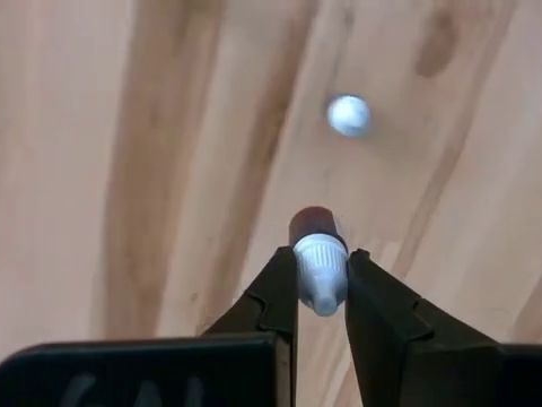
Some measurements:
Checking: how far is the point at x=45, y=328 from my camera right now (m)?
about 0.250 metres
I want to know how far the red-bodied bottle located at x=316, y=254 is from the camera. Use m.
about 0.098 metres
the depth at the point at x=419, y=35 (m)?
about 0.180 metres
distance camera the point at x=71, y=86
Use m.
about 0.200 metres
